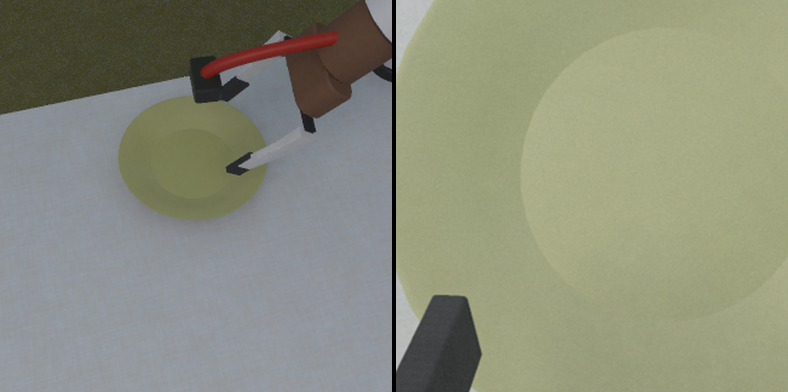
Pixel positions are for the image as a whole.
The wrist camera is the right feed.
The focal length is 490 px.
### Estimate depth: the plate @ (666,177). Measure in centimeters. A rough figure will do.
About 20 cm from the camera.

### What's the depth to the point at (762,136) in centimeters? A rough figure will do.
I'd say 19 cm.

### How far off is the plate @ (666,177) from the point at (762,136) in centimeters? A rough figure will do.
Close to 4 cm.

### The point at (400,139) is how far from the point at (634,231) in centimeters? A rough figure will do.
approx 9 cm

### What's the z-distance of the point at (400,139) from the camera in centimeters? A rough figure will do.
It's about 18 cm away.

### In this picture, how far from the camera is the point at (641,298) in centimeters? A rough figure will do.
Close to 20 cm.

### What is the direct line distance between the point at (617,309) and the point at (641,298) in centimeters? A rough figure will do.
Best guess: 1 cm.

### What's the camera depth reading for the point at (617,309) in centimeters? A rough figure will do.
Somewhere near 20 cm.

